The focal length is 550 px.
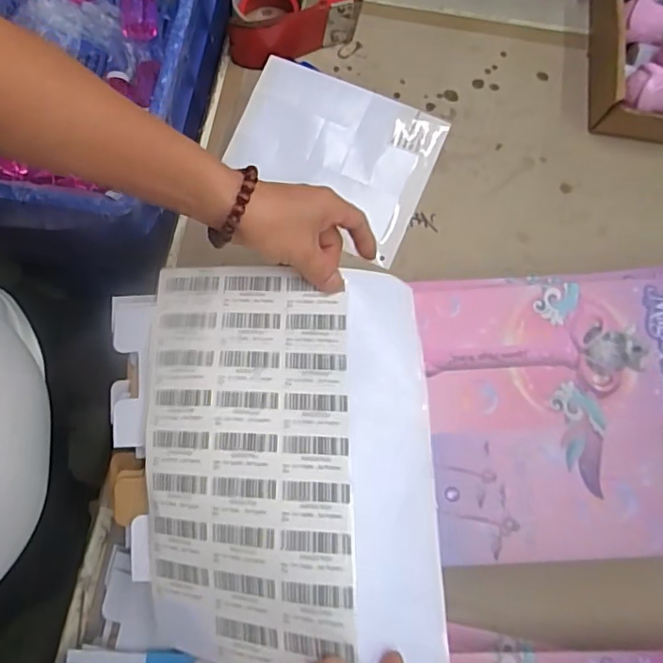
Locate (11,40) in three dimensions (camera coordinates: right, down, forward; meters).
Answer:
(-0.198, -0.179, 0.288)

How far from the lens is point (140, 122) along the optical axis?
0.33 m

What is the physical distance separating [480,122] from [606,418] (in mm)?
335

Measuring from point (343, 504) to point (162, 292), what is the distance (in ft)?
0.68

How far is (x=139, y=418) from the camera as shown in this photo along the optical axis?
42.2 centimetres

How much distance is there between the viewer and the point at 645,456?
48.1 cm

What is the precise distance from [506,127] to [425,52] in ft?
0.42

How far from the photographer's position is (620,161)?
0.65m

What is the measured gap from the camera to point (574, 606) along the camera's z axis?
0.58m

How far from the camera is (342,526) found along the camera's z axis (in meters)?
0.39

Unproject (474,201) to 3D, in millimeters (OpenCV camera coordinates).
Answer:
(148, -148, 616)

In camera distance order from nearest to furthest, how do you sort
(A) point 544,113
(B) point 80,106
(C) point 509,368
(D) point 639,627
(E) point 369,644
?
1. (B) point 80,106
2. (E) point 369,644
3. (C) point 509,368
4. (D) point 639,627
5. (A) point 544,113

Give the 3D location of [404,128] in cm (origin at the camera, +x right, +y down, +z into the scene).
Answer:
(7.3, -22.0, 57.7)

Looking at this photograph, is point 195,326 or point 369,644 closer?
point 369,644

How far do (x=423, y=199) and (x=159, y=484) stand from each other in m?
0.39

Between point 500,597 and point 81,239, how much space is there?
1.956 feet

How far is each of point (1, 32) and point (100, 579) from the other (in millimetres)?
462

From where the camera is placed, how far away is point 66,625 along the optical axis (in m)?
0.51

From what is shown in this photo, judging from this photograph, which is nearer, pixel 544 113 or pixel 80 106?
pixel 80 106

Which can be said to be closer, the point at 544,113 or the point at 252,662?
the point at 252,662

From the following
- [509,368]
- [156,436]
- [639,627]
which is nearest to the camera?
[156,436]

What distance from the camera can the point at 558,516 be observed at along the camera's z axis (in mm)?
471

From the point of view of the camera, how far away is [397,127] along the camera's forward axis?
0.57m
